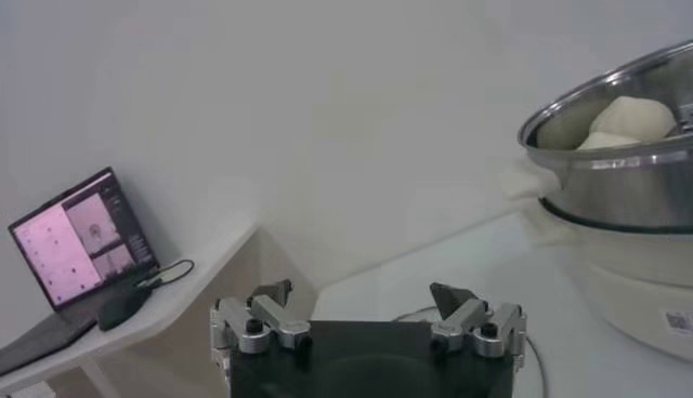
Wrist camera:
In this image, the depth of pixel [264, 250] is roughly 82.5 centimetres.
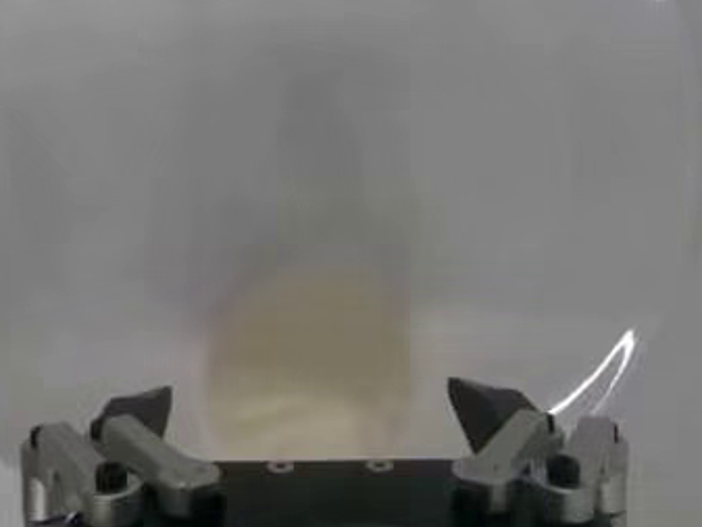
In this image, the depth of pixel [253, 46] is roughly 25.0 centimetres.
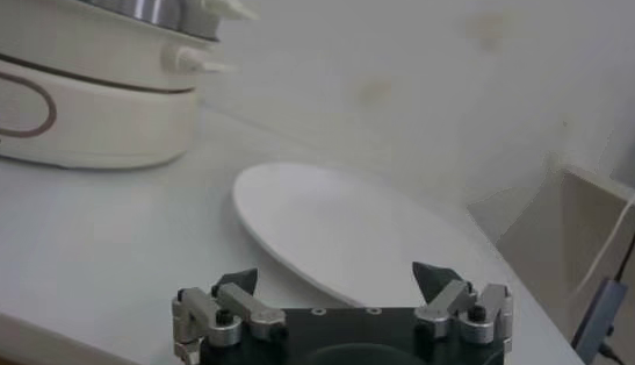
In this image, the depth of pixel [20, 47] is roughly 30.2 centimetres.
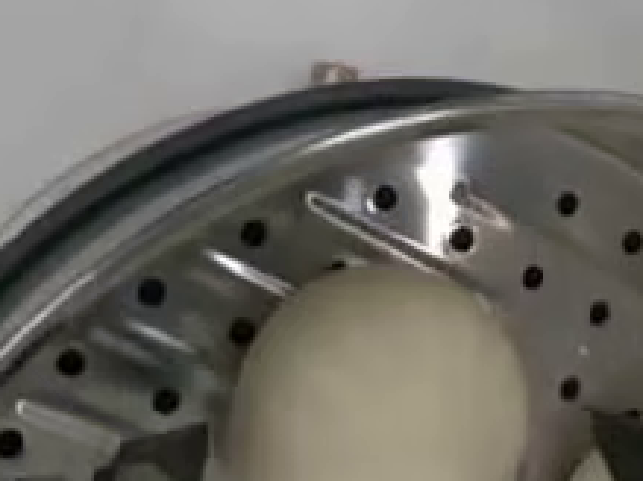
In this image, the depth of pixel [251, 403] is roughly 23.2 centimetres.
